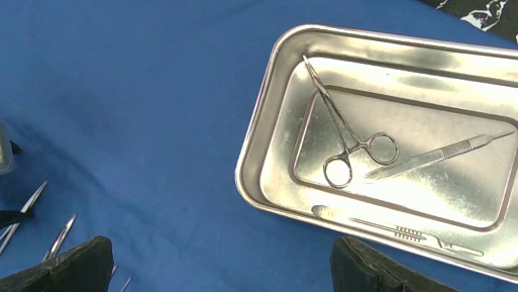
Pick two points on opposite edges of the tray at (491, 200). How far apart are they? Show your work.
Physical size ≈ 15.8 cm
Edges: (396, 247), (423, 39)
Apparent size = √((423 − 396)² + (247 − 39)²) = 210 px
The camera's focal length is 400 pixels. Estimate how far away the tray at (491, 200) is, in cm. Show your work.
Distance from the camera = focal length × physical size ÷ apparent size = 400 × 15.8 ÷ 210 = 30.1 cm
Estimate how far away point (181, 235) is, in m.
0.380
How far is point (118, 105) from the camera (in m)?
0.423
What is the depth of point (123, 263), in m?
0.394
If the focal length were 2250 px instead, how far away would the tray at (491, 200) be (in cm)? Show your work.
Distance from the camera = focal length × physical size ÷ apparent size = 2250 × 15.8 ÷ 210 = 169.3 cm
